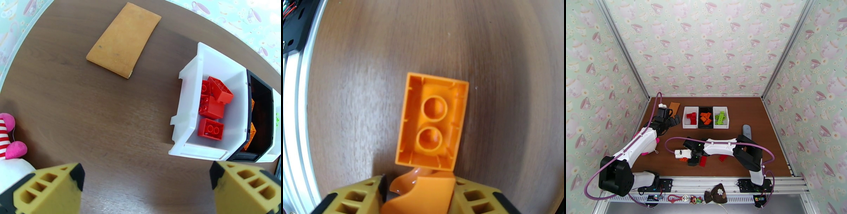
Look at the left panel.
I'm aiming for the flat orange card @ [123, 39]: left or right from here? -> left
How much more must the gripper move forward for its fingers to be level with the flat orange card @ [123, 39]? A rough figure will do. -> about 0.22 m
